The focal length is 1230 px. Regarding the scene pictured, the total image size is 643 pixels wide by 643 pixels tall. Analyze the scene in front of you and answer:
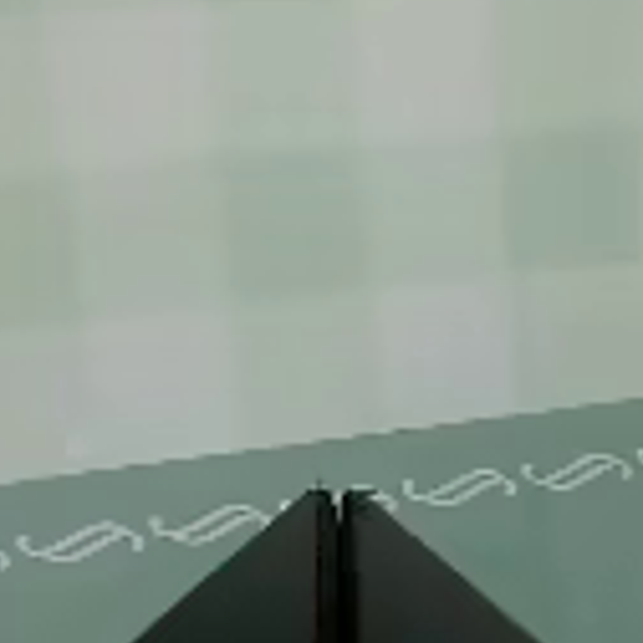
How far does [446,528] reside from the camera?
34.2 cm

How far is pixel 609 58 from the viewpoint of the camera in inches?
13.28

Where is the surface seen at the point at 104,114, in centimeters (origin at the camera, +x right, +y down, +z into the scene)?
(-5.5, -5.3, 31.6)

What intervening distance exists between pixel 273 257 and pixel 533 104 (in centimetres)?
8.3

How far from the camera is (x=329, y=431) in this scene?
0.334m

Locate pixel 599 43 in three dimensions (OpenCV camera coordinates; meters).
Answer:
(0.076, -0.076, 0.336)

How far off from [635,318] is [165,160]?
0.453ft

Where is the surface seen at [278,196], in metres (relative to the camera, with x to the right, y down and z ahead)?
(-0.011, -0.033, 0.325)

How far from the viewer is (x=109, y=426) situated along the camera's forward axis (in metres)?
0.324

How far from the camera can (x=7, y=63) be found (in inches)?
12.23

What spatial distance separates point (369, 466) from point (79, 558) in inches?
3.21

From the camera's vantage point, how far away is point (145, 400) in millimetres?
324

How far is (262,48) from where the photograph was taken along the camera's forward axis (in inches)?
12.63

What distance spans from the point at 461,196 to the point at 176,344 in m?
0.087

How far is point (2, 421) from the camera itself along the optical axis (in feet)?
1.046

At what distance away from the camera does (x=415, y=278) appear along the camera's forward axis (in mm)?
334

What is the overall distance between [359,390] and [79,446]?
7.6cm

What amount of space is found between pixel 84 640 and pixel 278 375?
0.288 ft
